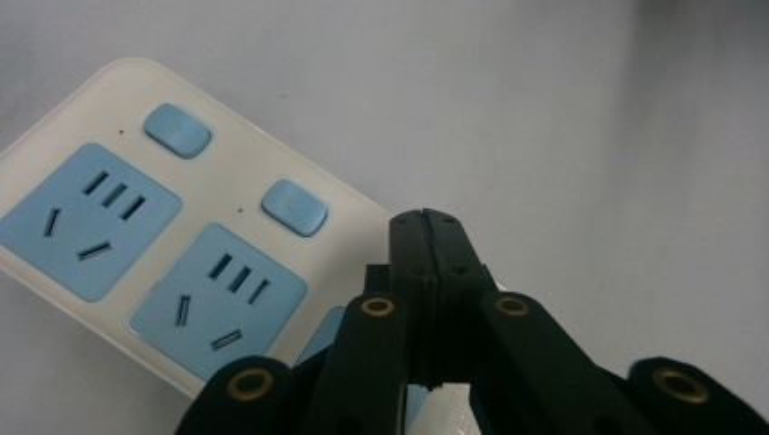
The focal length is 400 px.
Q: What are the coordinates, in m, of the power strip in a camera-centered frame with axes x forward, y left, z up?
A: (0.109, 0.052, -0.007)
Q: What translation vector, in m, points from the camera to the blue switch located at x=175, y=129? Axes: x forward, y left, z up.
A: (0.117, 0.062, 0.026)
